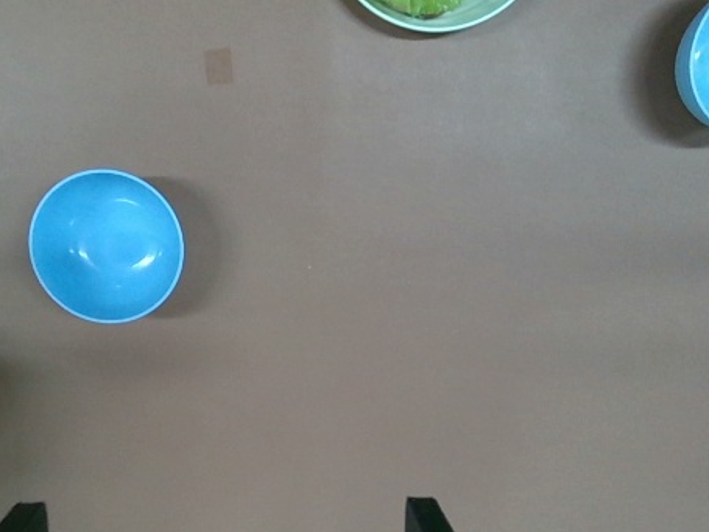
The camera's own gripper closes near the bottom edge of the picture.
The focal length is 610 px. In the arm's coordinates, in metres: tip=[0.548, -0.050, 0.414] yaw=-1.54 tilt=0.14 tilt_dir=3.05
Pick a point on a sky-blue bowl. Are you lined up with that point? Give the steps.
Sky-blue bowl: at (105, 237)
Spot straight below the gripper: (264, 250)
Error right in the picture ≈ -0.150 m
Error up in the picture ≈ 0.016 m
Picture right, in the arm's axes = (cos(yaw), sin(yaw)) = (cos(-1.54), sin(-1.54)) = (0.031, -1.000)
Picture up, in the arm's axes = (-sin(yaw), cos(yaw)) = (1.000, 0.031)
Move = error right × picture right + error up × picture up = -0.150 × (0.031, -1.000) + 0.016 × (1.000, 0.031) = (0.011, 0.150) m
Target = tip + move = (0.548, -0.050) + (0.011, 0.150) = (0.559, 0.100) m
Distance to move = √(0.011² + 0.150²) = 0.150 m
Lined up (within 0.02 m)? 0.150 ≥ 0.02, so no
